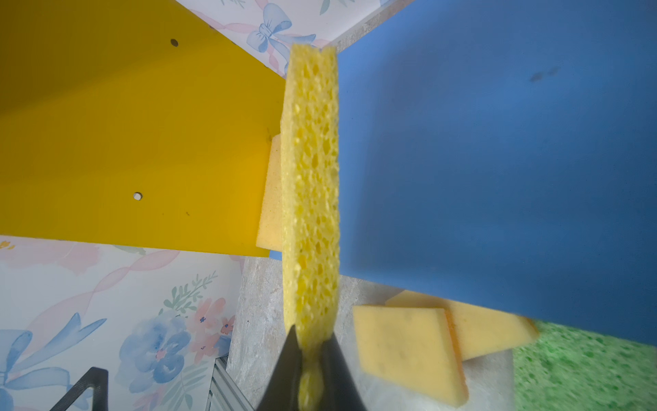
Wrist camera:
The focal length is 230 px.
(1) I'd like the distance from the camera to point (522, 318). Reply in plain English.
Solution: Point (522, 318) sits 17.4 centimeters from the camera.
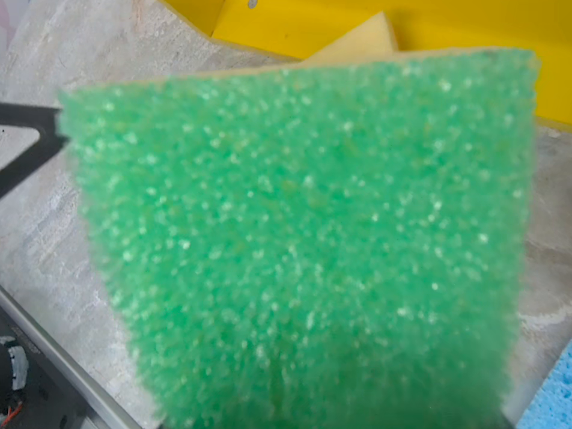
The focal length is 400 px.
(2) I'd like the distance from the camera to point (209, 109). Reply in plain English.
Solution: Point (209, 109) sits 5.7 centimeters from the camera.
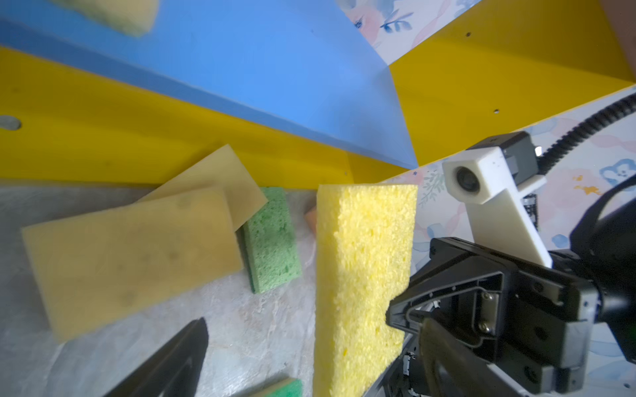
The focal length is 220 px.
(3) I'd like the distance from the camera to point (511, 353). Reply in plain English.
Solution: Point (511, 353) sits 14.5 centimeters from the camera.
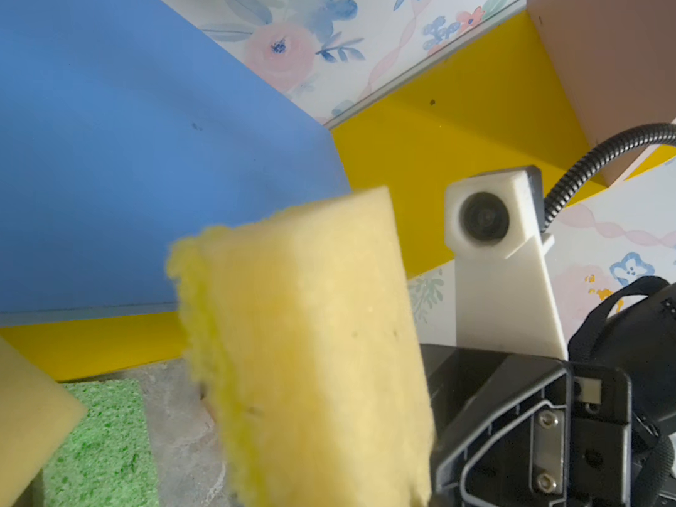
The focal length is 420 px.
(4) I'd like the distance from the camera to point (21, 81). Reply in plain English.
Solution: Point (21, 81) sits 17.3 centimeters from the camera.
